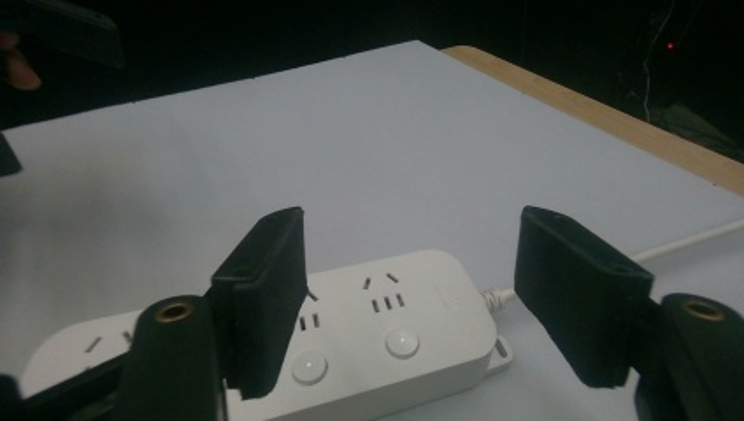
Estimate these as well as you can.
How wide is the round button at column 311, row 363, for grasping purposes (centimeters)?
1.5 cm

